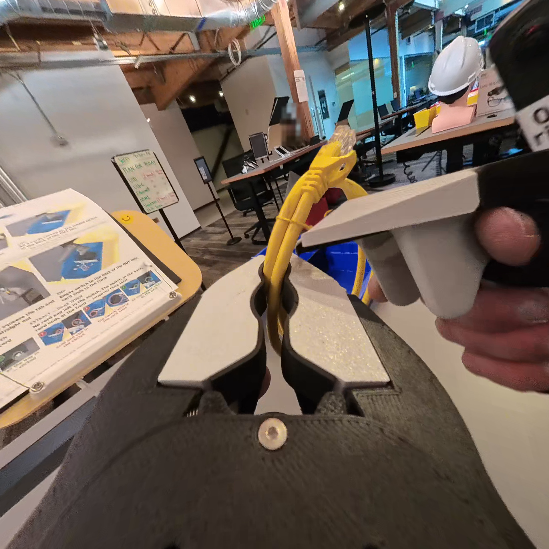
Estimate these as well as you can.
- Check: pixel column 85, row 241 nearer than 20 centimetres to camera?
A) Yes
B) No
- B)
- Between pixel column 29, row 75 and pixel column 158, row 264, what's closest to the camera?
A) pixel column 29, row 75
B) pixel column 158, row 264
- B)
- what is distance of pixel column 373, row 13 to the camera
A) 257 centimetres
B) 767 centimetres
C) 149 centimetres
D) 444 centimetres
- A)
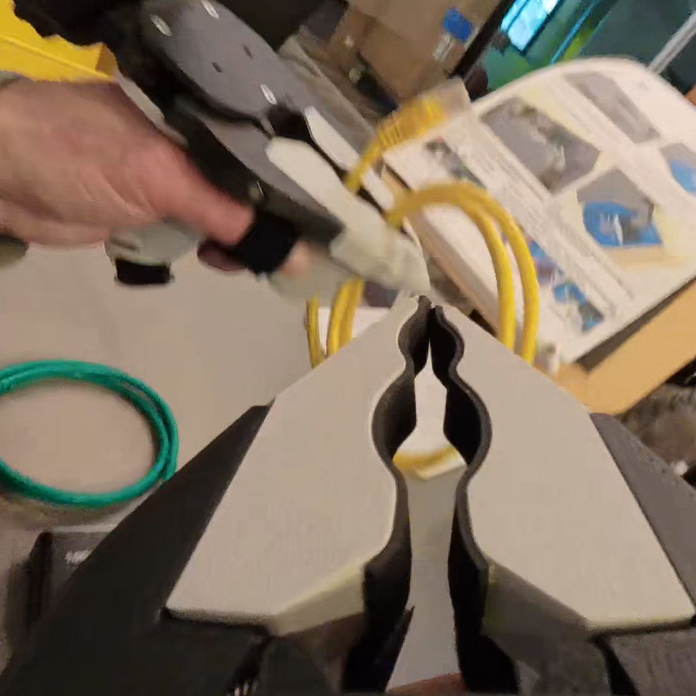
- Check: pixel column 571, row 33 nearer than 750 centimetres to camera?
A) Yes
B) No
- A)
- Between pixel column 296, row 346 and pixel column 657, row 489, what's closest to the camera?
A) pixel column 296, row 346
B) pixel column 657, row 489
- B)
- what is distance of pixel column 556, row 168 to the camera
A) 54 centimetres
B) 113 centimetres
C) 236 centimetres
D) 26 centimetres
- A)
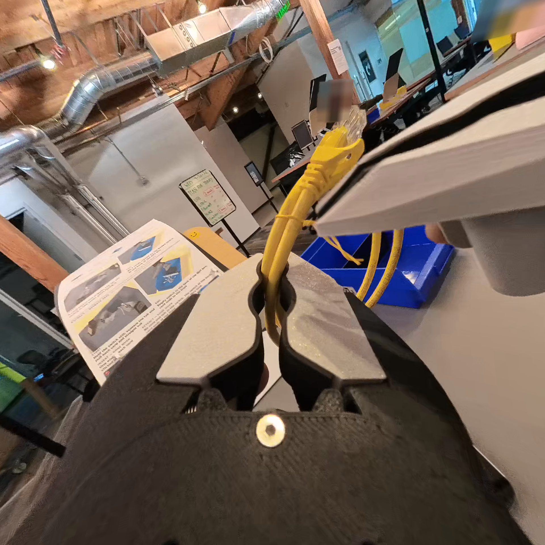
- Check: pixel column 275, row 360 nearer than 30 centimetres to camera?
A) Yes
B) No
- B)
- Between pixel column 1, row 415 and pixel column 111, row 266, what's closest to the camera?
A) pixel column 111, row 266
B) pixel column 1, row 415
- A)
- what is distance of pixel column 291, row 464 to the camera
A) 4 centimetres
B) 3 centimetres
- A)
